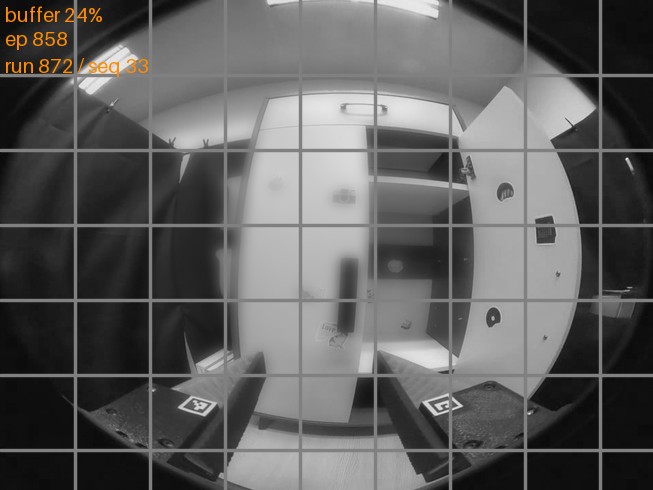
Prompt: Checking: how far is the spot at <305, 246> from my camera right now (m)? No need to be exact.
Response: 0.40 meters

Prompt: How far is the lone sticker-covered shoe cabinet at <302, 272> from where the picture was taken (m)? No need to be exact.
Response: 0.40 meters

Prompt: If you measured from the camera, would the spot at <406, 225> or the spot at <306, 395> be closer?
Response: the spot at <306, 395>

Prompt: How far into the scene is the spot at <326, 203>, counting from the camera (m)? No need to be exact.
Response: 0.41 meters

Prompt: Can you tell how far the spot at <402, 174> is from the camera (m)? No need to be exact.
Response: 0.67 meters

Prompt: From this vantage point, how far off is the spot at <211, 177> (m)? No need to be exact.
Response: 1.02 meters

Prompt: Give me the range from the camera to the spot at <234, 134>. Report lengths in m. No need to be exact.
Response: 1.05 meters

